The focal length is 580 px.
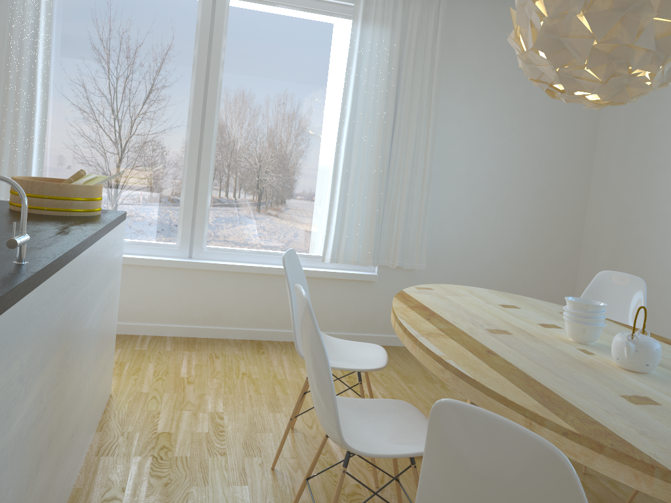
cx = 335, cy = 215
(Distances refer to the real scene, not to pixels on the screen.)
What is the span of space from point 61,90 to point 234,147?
118cm

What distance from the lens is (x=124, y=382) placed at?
3.16 meters

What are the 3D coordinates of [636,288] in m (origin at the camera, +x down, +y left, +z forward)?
(0.38, -1.57, 3.03)

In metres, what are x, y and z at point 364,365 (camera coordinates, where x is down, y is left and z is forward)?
(0.64, -0.12, 2.46)

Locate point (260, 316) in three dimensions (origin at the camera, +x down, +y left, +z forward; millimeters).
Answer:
(730, 541, 4184)

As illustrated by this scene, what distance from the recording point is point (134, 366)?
3.41 m

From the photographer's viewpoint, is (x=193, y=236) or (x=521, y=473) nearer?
(x=521, y=473)

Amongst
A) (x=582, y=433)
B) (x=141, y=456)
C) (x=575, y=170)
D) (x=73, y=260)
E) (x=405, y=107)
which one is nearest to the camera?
(x=582, y=433)

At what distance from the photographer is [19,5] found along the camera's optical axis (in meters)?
3.59

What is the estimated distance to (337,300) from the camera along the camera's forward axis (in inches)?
169

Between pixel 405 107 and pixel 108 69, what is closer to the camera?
pixel 108 69

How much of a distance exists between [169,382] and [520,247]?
9.28 feet

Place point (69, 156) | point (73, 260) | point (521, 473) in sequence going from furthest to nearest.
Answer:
point (69, 156), point (73, 260), point (521, 473)

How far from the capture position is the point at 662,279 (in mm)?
3865

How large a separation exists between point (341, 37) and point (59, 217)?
2.53m

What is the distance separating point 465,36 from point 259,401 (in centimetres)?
296

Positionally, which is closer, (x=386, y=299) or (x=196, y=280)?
(x=196, y=280)

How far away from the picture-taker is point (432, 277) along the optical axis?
4447mm

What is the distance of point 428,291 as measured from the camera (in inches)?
113

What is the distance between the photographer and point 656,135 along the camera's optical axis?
13.2 feet

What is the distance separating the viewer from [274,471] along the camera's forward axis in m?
2.41

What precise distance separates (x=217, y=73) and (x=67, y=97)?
100 centimetres

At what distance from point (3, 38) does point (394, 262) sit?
9.68ft
